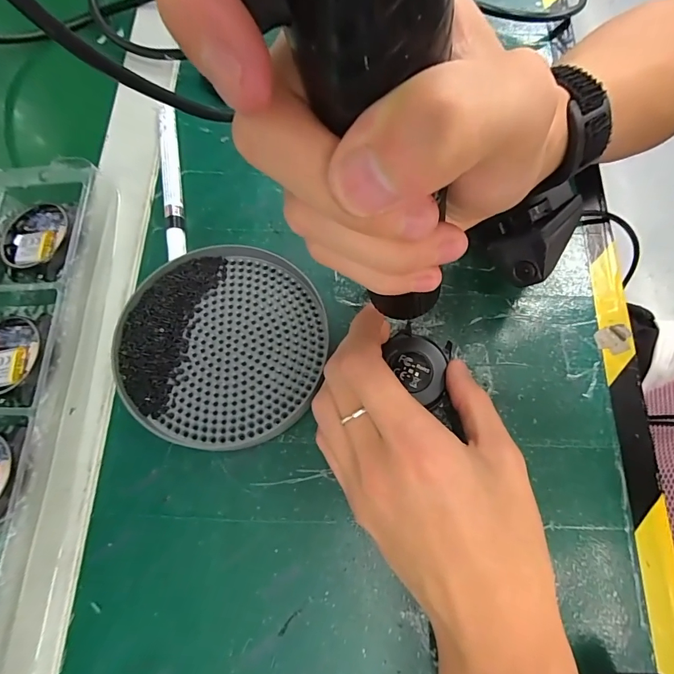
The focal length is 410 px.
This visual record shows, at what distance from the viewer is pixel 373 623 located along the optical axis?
19.0 cm

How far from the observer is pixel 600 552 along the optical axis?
193 mm

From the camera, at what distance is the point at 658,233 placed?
1099mm

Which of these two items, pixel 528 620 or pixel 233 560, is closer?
pixel 528 620

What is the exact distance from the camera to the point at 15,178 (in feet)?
0.88

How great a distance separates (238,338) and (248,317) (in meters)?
0.01

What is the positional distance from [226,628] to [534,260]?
9.31 inches

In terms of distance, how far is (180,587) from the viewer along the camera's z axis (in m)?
0.20

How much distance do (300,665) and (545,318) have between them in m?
0.23

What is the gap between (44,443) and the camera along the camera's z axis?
8.88 inches

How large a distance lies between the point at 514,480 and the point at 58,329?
0.26 meters

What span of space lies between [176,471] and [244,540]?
52mm

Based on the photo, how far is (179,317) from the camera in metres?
0.24

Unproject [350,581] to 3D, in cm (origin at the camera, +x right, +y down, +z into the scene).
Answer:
(0.7, 12.3, 19.6)

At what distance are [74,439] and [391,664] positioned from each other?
0.20 metres

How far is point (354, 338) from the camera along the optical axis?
176 millimetres

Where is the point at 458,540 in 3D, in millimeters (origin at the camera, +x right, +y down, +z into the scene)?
(47, 78, 148)

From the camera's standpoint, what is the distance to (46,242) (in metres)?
0.26

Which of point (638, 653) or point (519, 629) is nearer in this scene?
point (519, 629)

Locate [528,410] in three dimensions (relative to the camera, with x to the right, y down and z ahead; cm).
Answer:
(10.9, 4.2, 21.9)
